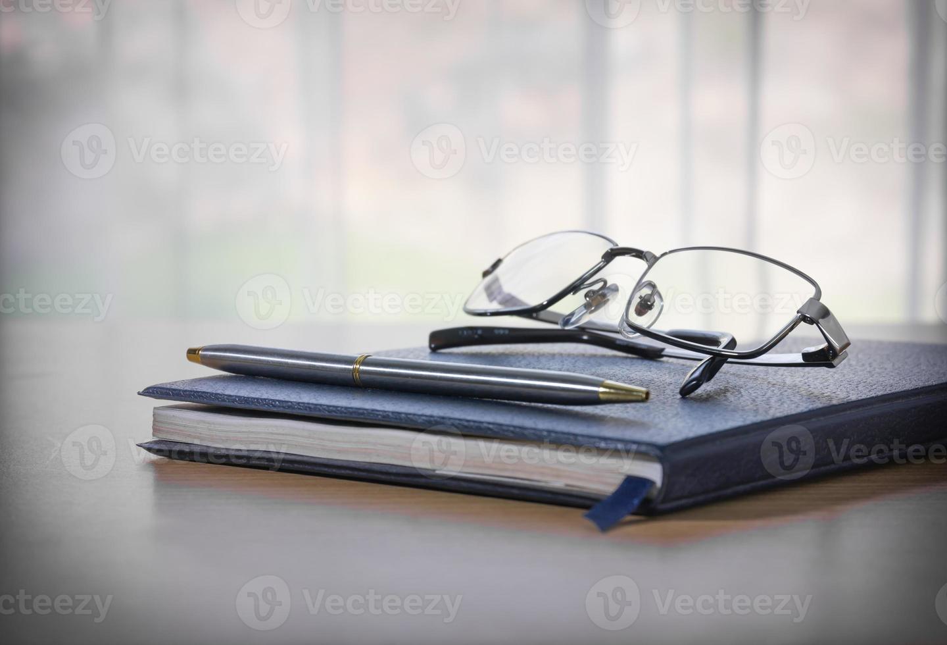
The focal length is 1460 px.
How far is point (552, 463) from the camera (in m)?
0.37
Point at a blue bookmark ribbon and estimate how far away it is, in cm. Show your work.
Position in the image: (619, 503)
Opposite edges: (593, 523), (650, 479)
Size in pixels = √((650 - 593)² + (523 - 479)²) = 72 px
Actual size ≈ 1.7 cm
Depth = focal length × actual size / size in pixels = 1460 × 1.7 / 72 = 34.5 cm
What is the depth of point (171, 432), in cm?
42.6
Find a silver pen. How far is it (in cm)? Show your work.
Position in the image: (415, 375)
Opposite edges: (187, 356), (646, 394)
Size in pixels = √((646 - 187)² + (394 - 356)²) = 461 px
Actual size ≈ 12.7 cm
Depth = focal length × actual size / size in pixels = 1460 × 12.7 / 461 = 40.2 cm
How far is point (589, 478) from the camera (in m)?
0.36
